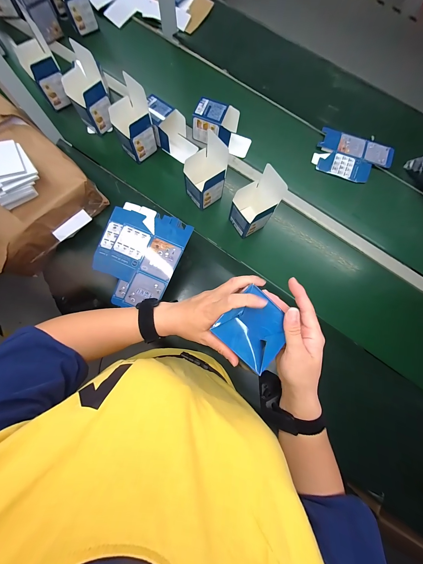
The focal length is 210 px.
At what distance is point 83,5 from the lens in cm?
68.0

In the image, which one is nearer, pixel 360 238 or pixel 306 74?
pixel 360 238

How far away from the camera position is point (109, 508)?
141 mm

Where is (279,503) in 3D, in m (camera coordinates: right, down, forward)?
(0.059, 0.193, 0.185)

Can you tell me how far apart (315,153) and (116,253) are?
689 millimetres

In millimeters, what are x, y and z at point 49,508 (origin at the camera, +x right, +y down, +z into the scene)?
(-100, 140, 131)

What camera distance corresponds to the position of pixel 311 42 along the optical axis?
1800 millimetres

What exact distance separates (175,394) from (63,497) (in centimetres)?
10.3

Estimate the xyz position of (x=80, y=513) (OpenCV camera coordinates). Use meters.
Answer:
(-0.083, 0.146, 0.134)

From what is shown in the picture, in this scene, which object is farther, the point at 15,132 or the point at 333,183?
the point at 333,183

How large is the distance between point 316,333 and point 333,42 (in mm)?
2698

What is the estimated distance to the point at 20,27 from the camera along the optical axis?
29.21 inches

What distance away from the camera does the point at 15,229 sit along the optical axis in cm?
50.0

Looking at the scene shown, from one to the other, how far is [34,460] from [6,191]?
56.8cm

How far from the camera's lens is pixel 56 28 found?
701mm

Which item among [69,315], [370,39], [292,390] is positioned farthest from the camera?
[370,39]

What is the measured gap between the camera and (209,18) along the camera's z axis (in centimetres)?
77.2

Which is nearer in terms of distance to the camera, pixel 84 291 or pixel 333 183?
pixel 333 183

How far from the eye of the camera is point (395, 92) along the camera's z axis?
1816 millimetres

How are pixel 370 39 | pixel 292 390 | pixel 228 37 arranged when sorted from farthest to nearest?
pixel 370 39
pixel 228 37
pixel 292 390

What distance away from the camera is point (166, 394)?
215 mm

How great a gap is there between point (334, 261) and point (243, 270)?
0.936 ft

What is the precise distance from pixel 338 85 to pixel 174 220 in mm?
834
